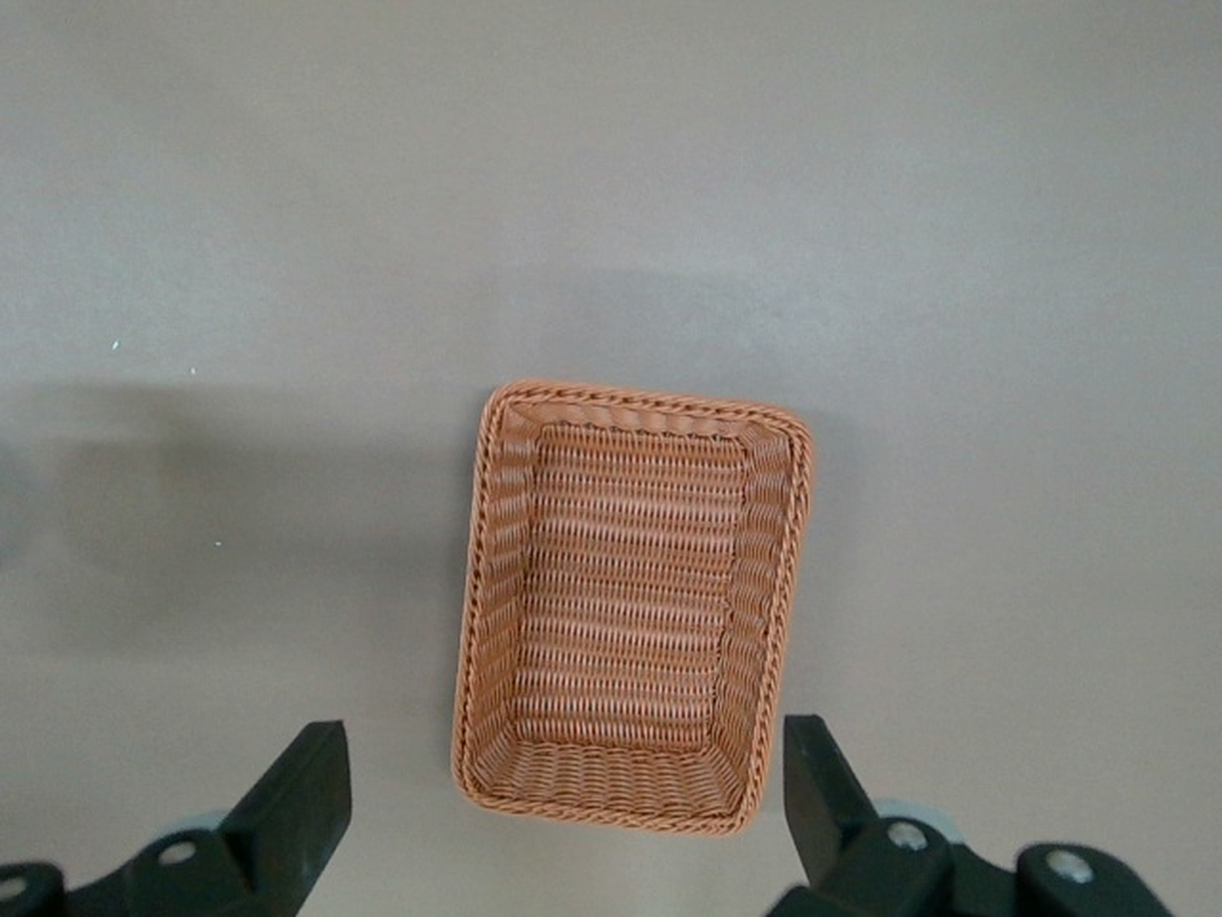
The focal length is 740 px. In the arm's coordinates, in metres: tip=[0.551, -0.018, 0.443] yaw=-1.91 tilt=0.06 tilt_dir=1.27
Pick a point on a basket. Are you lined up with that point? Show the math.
Basket: pixel (638, 516)
Spot straight below the gripper: (628, 471)
Gap right in the picture ≈ 0.009 m
Gap up in the picture ≈ -0.037 m
Picture right, in the arm's axes = (cos(yaw), sin(yaw)) = (cos(-1.91), sin(-1.91)) = (-0.333, -0.943)
Picture up, in the arm's axes = (-sin(yaw), cos(yaw)) = (0.943, -0.333)
Move = gap right * picture right + gap up * picture up = 0.009 * (-0.333, -0.943) + (-0.037) * (0.943, -0.333) = (-0.038, 0.004) m
Target = tip + move = (0.551, -0.018) + (-0.038, 0.004) = (0.513, -0.014) m
Distance to move = sqrt((-0.038)^2 + 0.004^2) = 0.038 m
Lined up (within 0.02 m)? 0.038 >= 0.02, so no
